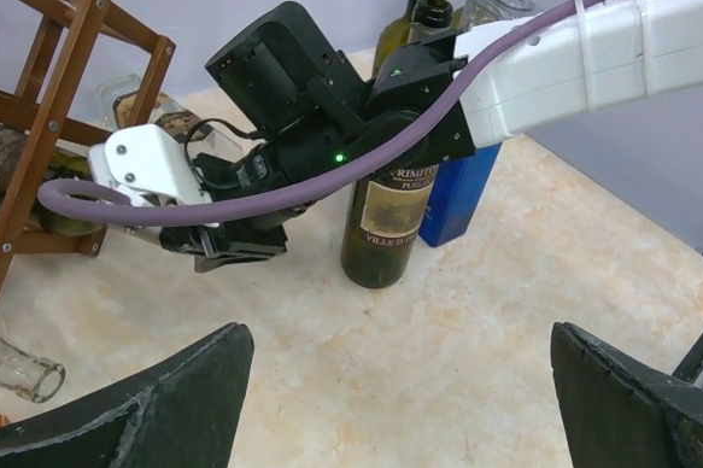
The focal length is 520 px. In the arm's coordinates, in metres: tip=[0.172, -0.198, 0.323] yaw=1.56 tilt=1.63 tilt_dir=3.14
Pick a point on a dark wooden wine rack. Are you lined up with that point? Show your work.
Dark wooden wine rack: at (80, 13)
Going straight down, the gripper lands: below the image
Error right in the image ≈ -0.237 m
Error up in the image ≈ 0.328 m
Image right, in the arm's axes = (cos(yaw), sin(yaw)) = (cos(1.56), sin(1.56)) = (0.011, 1.000)
Image up, in the arm's axes = (-sin(yaw), cos(yaw)) = (-1.000, 0.011)
Move = error right × image right + error up × image up = -0.237 × (0.011, 1.000) + 0.328 × (-1.000, 0.011) = (-0.331, -0.233) m
Target = tip + move = (0.172, -0.198) + (-0.331, -0.233) = (-0.159, -0.431) m
Distance to move = √((-0.331)² + (-0.233)²) = 0.405 m
Lined up (within 0.02 m)? 0.405 ≥ 0.02, so no
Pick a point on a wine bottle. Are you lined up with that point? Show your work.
Wine bottle: at (392, 192)
Going straight down, the gripper lands: below the image
Error right in the image ≈ 0.024 m
Error up in the image ≈ 0.278 m
Image right, in the arm's axes = (cos(yaw), sin(yaw)) = (cos(1.56), sin(1.56)) = (0.011, 1.000)
Image up, in the arm's axes = (-sin(yaw), cos(yaw)) = (-1.000, 0.011)
Move = error right × image right + error up × image up = 0.024 × (0.011, 1.000) + 0.278 × (-1.000, 0.011) = (-0.278, 0.027) m
Target = tip + move = (0.172, -0.198) + (-0.278, 0.027) = (-0.106, -0.171) m
Distance to move = √((-0.278)² + 0.027²) = 0.279 m
Lined up (within 0.02 m)? 0.279 ≥ 0.02, so no
